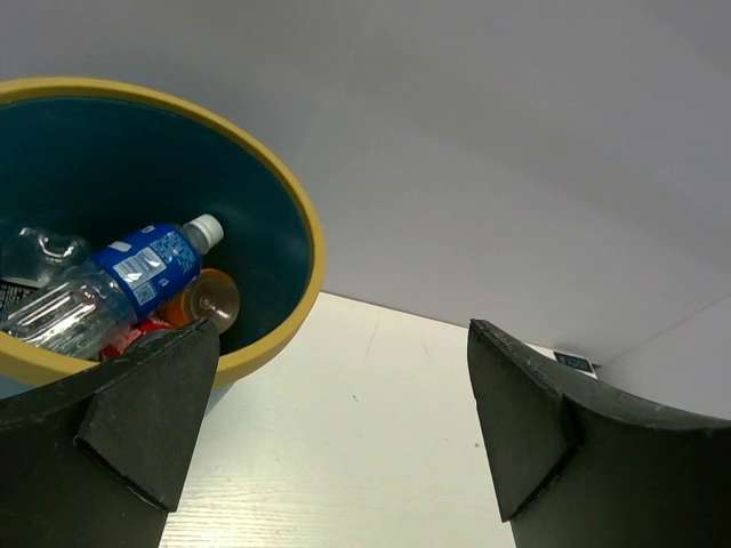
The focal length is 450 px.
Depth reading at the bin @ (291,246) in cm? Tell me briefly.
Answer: The bin @ (291,246) sits about 36.2 centimeters away.
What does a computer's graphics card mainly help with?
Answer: Drawing images on the screen
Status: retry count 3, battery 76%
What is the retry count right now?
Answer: 3 retries
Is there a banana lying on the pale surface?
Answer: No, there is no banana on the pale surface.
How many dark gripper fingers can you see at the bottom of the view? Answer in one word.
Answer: Two
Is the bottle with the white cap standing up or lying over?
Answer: It is lying over at a slant.
